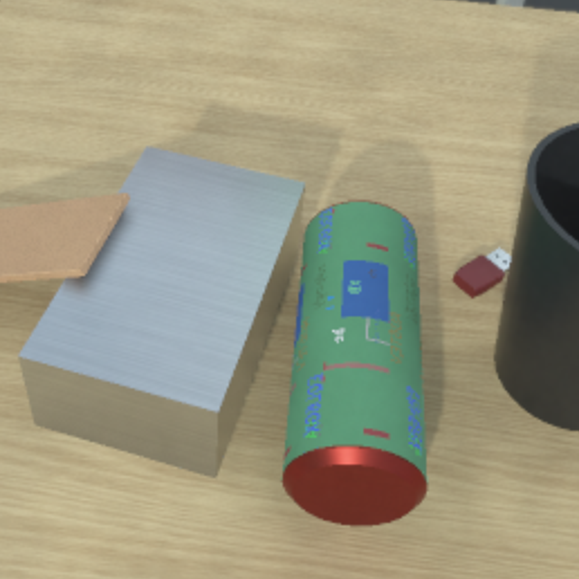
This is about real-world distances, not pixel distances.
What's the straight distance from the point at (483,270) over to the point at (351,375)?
5.2 inches
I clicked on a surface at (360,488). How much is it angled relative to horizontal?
90°
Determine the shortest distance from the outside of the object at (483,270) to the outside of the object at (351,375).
1.1 inches
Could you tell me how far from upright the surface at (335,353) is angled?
65°
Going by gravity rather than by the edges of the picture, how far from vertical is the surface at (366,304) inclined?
89°
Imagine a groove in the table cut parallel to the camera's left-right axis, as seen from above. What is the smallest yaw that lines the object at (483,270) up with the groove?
39°
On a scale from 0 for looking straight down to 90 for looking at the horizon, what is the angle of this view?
41°
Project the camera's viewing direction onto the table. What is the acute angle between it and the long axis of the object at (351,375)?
0°
